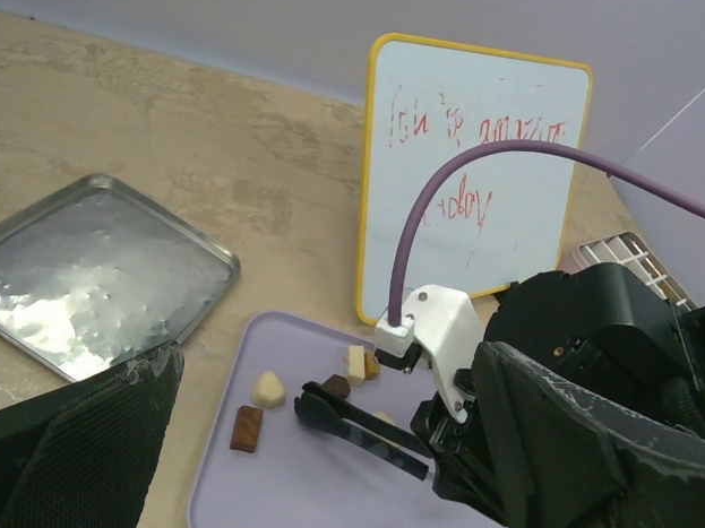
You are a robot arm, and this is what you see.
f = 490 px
1. Which is at a greater distance from the camera, the cream square seen at (357,363) or the lavender tray seen at (273,493)?
cream square
2. Check whether the distance from the camera to the brown bar seen at (246,427) exceeds 12 in. Answer yes or no.
Yes
3. Estimate how far from the lens the spot at (267,233) is. Report lengths in inches. Number only.
21.8
4. delta depth the spot at (445,365) vs the spot at (687,443) in inches? Number only.
7.9
